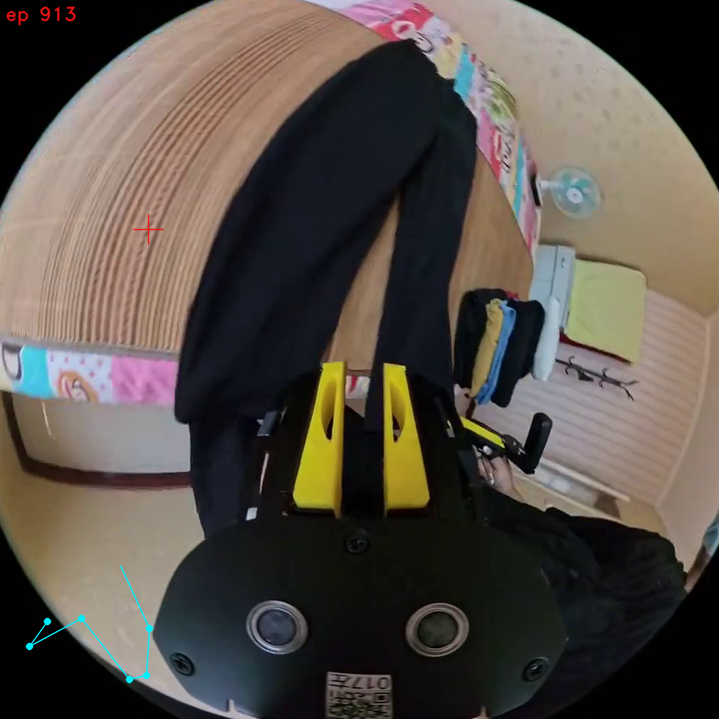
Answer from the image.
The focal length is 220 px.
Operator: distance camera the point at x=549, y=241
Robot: 1839 mm
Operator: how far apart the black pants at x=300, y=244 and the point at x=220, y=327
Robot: 156 mm
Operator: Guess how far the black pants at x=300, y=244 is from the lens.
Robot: 281 mm
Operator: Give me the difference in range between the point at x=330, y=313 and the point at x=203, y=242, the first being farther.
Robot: 129 mm
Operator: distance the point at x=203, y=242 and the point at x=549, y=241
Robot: 3194 mm
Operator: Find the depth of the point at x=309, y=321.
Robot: 347 mm
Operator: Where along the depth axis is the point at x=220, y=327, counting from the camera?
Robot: 261 mm
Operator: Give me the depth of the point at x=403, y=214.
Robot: 392 mm
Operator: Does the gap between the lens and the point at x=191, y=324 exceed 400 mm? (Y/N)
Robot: N
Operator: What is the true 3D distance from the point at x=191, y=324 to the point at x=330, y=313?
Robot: 211 mm
